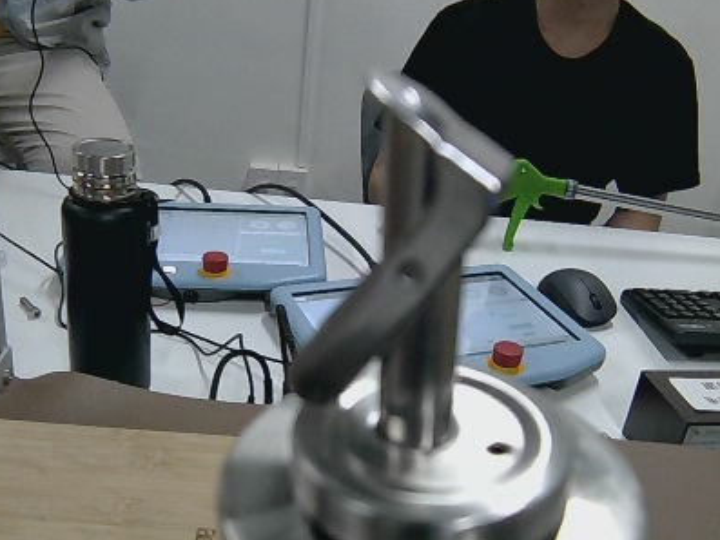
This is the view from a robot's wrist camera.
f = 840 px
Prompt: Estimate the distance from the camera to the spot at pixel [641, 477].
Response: about 0.550 m

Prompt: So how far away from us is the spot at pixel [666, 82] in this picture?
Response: about 1.365 m

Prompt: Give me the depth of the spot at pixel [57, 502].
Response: about 0.446 m

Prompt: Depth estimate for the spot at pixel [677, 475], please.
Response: about 0.557 m

